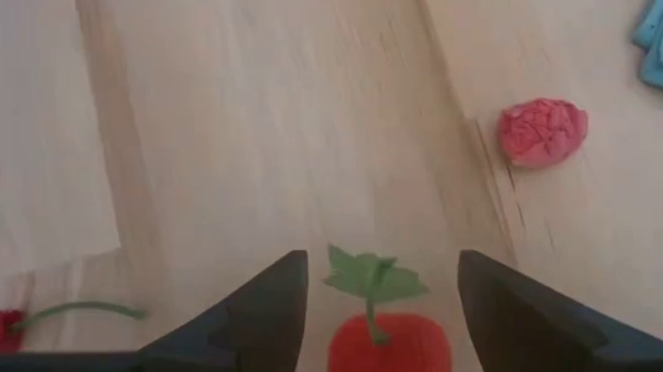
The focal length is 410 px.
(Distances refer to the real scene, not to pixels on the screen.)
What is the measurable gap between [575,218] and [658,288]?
0.041 metres

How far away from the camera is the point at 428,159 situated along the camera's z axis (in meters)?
0.156

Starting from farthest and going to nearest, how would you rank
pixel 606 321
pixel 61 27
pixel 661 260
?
pixel 61 27 → pixel 661 260 → pixel 606 321

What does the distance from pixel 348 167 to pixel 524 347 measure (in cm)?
9.6

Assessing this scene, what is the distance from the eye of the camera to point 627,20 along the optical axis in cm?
16.6

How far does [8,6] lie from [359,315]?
185mm

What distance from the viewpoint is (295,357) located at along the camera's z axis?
0.090 m

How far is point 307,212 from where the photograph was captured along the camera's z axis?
153 millimetres

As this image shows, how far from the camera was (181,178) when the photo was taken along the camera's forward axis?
6.13 inches

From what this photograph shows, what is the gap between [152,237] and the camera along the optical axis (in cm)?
15.2

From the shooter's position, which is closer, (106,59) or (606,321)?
(606,321)

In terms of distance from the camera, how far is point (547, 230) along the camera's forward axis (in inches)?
5.91

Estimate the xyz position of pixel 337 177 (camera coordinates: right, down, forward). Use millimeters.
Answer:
(2, -3, 155)

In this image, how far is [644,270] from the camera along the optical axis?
0.482ft

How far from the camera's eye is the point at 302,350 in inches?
5.66

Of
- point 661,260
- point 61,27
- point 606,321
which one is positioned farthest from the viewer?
point 61,27

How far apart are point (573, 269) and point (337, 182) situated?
0.096 meters

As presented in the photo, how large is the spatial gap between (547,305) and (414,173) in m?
0.089

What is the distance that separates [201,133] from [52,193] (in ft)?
0.194

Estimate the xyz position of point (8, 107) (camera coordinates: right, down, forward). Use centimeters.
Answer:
(-12.5, -3.0, 16.2)

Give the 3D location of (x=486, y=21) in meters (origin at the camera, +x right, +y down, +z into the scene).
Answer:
(0.065, -0.069, 0.167)

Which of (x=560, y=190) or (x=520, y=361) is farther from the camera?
(x=560, y=190)
